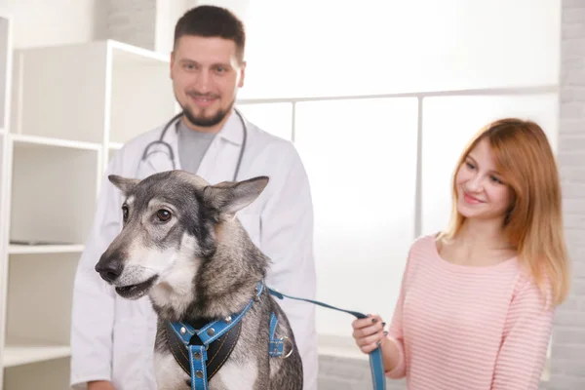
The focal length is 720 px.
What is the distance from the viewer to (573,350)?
4336 millimetres

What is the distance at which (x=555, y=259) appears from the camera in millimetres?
2428

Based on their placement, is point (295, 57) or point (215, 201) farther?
point (295, 57)

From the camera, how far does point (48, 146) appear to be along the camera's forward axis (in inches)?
167

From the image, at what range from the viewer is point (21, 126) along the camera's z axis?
15.6 feet

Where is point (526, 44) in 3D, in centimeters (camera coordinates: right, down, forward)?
(152, -98, 470)

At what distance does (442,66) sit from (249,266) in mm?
3635

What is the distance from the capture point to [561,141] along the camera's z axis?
4395mm

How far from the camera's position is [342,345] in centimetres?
525

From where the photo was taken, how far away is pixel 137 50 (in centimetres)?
459

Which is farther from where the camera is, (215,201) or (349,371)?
(349,371)

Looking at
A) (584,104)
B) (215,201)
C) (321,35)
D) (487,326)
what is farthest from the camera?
(321,35)

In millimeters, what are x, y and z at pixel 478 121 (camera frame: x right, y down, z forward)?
(1242, -492, 4820)

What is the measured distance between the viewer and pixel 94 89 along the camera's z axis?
438 cm

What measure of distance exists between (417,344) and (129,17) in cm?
393

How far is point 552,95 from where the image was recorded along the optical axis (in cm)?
462

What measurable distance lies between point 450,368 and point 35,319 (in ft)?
9.46

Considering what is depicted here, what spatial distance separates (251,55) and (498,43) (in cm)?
189

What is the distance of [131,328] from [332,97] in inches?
136

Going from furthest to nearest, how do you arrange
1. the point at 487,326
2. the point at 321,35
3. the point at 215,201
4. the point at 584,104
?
the point at 321,35
the point at 584,104
the point at 487,326
the point at 215,201

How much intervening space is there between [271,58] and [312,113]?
575 mm

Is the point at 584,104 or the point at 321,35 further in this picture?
the point at 321,35

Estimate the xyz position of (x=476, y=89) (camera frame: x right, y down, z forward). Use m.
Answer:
(1.23, -0.71, 4.82)
